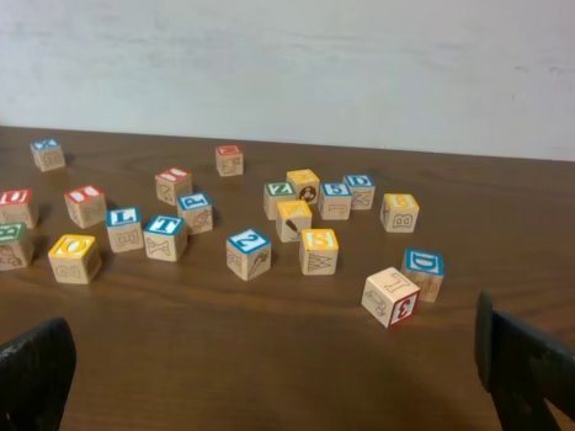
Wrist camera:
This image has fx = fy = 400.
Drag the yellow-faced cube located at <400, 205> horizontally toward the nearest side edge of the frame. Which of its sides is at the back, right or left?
left
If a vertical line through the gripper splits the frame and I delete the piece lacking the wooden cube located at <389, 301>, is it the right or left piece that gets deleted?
left
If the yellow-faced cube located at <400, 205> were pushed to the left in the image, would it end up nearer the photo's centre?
yes
